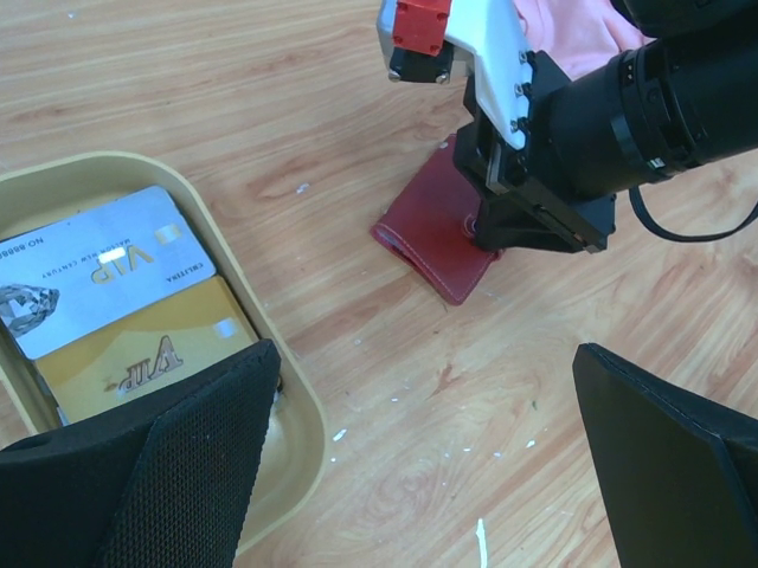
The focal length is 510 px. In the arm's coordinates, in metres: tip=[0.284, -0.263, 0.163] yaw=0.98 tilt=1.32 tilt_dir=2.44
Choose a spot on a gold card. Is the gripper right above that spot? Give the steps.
Gold card: pixel (187, 331)
Where the gripper would land: (317, 428)
Gap right in the image ≈ -0.072 m
Gap up in the image ≈ 0.036 m
Image right, in the arm's axes = (cos(yaw), sin(yaw)) = (cos(0.98), sin(0.98)) = (0.557, 0.830)
Image up, in the arm's axes = (-sin(yaw), cos(yaw)) = (-0.830, 0.557)
Move = gap right × image right + gap up × image up = -0.072 × (0.557, 0.830) + 0.036 × (-0.830, 0.557) = (-0.070, -0.040) m
Target = tip + move = (0.284, -0.263) + (-0.070, -0.040) = (0.214, -0.303) m
Distance to move = √((-0.070)² + (-0.040)²) = 0.081 m
Lined up (within 0.02 m)? 0.081 ≥ 0.02, so no
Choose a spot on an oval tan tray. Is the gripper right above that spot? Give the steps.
Oval tan tray: pixel (30, 198)
Where the gripper would land: (317, 428)
Gap right in the image ≈ -0.150 m
Gap up in the image ≈ 0.086 m
Image right, in the arm's axes = (cos(yaw), sin(yaw)) = (cos(0.98), sin(0.98)) = (0.557, 0.830)
Image up, in the arm's axes = (-sin(yaw), cos(yaw)) = (-0.830, 0.557)
Move = gap right × image right + gap up × image up = -0.150 × (0.557, 0.830) + 0.086 × (-0.830, 0.557) = (-0.155, -0.077) m
Target = tip + move = (0.284, -0.263) + (-0.155, -0.077) = (0.129, -0.340) m
Distance to move = √((-0.155)² + (-0.077)²) = 0.173 m
Lined up (within 0.02 m)? 0.173 ≥ 0.02, so no
